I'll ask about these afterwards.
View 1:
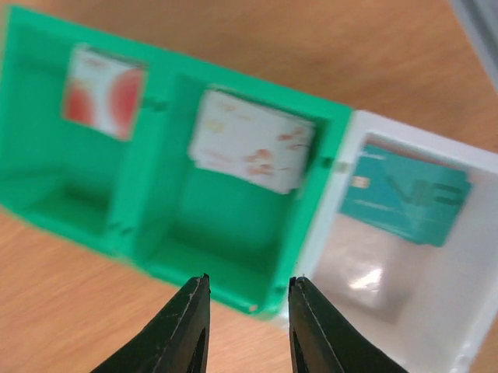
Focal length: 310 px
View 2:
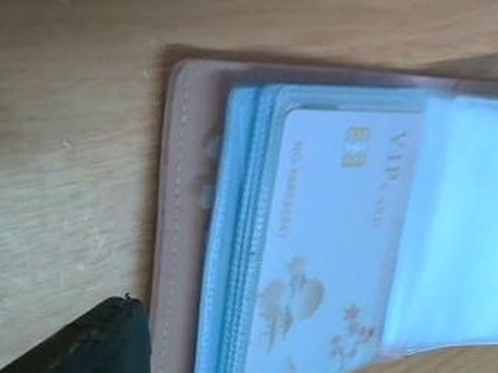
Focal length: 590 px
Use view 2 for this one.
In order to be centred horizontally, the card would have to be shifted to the left.
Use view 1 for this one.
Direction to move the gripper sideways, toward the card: left.
